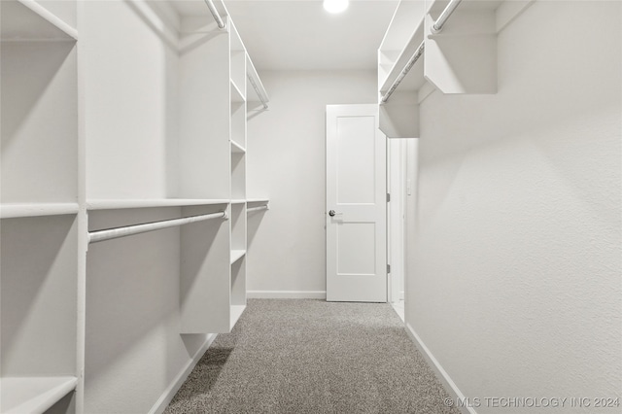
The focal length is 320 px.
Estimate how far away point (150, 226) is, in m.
0.889
